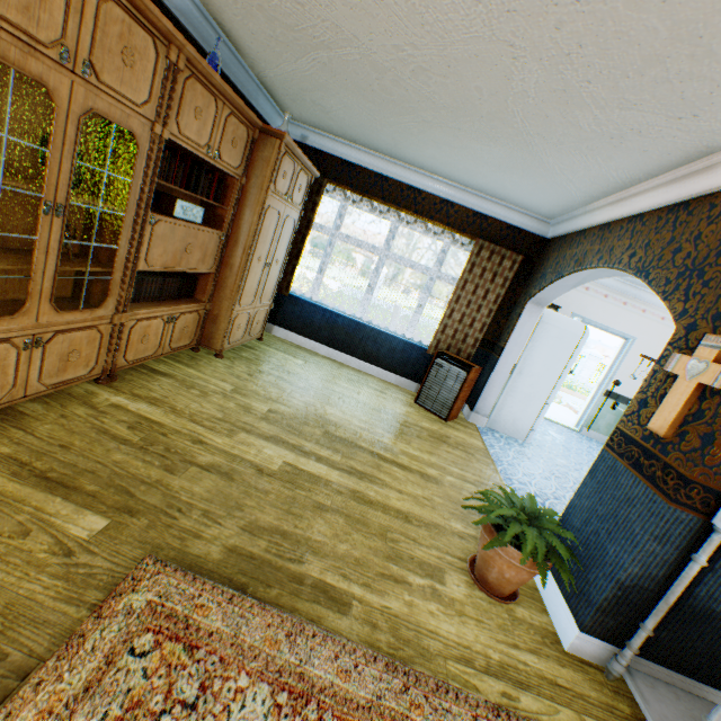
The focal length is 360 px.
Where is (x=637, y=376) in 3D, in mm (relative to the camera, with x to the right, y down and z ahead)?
(5805, 343, 7566)

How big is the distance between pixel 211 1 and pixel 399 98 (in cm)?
176

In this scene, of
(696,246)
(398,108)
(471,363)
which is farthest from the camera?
(471,363)

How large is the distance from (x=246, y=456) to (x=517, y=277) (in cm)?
478

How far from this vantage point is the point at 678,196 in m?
2.78

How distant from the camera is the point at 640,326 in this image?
735cm

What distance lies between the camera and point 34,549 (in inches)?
63.3

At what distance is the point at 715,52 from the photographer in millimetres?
1743

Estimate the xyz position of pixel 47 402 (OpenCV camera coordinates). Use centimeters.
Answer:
(-219, 30, 253)

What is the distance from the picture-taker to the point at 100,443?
2.35m

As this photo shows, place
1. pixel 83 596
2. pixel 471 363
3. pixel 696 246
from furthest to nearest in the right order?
pixel 471 363
pixel 696 246
pixel 83 596

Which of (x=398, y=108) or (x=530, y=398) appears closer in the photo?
(x=398, y=108)

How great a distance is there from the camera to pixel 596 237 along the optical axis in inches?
154

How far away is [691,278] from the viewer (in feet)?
7.84

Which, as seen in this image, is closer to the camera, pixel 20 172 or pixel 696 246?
pixel 20 172

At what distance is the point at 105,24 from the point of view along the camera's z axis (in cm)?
194

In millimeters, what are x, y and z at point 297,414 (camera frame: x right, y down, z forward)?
(-657, 562, 3787)

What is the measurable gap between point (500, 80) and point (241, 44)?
2.68 meters

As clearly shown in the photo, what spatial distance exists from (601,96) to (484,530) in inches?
115

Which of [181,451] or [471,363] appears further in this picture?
[471,363]

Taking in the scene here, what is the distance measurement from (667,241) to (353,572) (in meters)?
3.29

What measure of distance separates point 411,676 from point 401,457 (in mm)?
2122

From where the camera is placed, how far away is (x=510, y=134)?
3.27 metres
